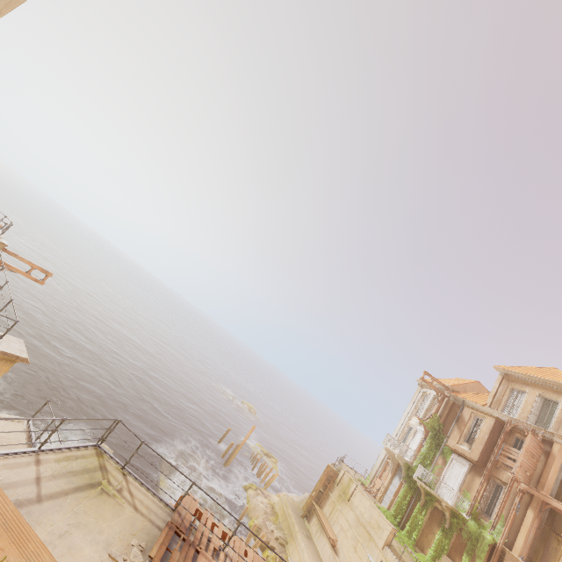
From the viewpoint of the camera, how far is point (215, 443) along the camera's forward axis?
128 ft

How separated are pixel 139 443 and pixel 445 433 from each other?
28.8 m

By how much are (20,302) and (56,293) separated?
15.3m

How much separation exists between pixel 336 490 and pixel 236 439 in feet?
82.8

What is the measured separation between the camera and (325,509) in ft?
82.7

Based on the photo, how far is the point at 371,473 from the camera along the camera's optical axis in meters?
30.5

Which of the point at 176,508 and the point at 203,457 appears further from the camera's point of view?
the point at 203,457

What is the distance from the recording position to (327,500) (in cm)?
2583

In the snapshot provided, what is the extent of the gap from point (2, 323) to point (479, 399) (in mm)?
47716

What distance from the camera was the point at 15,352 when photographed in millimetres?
9828

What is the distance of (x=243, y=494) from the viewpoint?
29.4 m

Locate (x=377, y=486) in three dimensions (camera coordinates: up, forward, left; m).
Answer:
(-21.00, 28.78, -9.85)

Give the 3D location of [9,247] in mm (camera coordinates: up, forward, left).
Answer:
(6880, 57188, 55311)

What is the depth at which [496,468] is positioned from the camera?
21578 mm

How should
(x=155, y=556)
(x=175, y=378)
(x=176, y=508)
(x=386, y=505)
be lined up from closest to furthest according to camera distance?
(x=155, y=556) → (x=176, y=508) → (x=386, y=505) → (x=175, y=378)

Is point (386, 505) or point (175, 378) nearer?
point (386, 505)

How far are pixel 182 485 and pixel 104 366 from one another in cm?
2067

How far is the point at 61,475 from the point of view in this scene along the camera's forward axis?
7.59 metres

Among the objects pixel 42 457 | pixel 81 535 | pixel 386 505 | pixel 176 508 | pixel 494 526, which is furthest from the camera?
pixel 386 505

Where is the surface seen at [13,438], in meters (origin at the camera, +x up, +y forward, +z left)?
(-5.68, 10.13, 9.64)

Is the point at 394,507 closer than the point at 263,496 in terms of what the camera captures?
Yes

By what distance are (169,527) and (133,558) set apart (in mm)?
1662

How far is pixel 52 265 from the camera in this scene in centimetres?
6856
